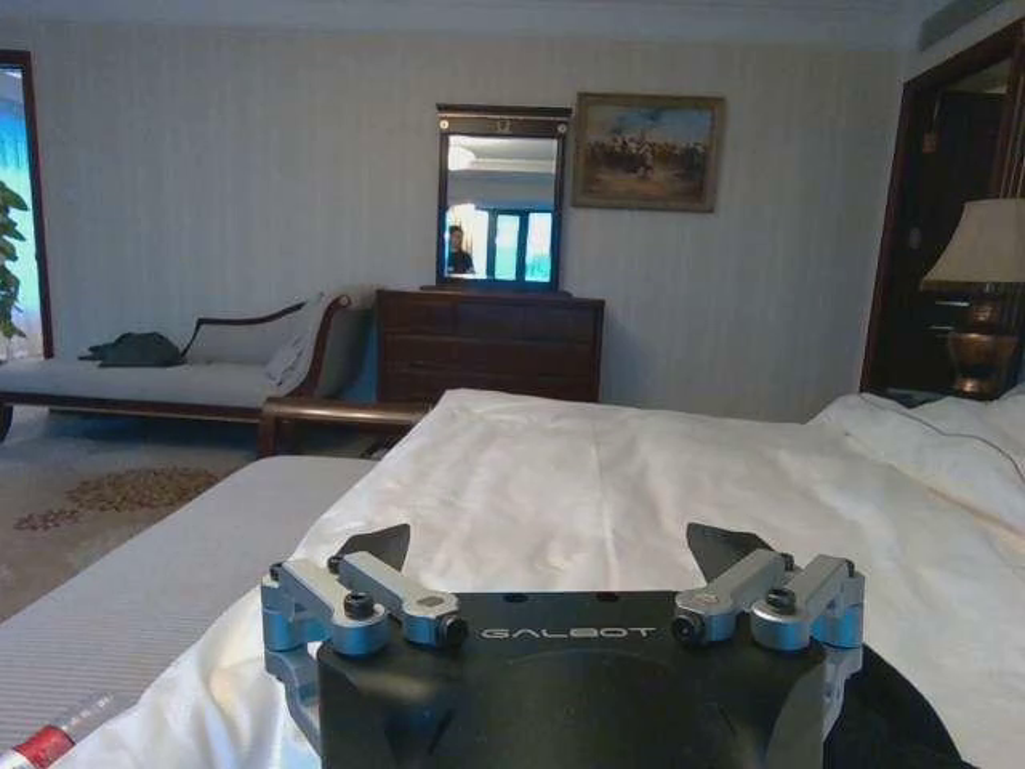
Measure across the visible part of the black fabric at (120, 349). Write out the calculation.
Actual size ≈ 46.3 cm
Edges: (90, 350), (176, 348)
Size in the image = √((176 - 90)² + (350 - 348)²) = 86 px
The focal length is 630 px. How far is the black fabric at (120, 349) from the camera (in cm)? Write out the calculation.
Depth = focal length × actual size / size in the image = 630 × 46.3 / 86 = 339.2 cm
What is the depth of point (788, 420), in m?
3.627
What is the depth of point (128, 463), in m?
2.934
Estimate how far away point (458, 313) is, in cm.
314.4
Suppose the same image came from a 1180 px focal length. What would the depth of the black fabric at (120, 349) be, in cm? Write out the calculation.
Depth = focal length × actual size / size in the image = 1180 × 46.3 / 86 = 635.3 cm
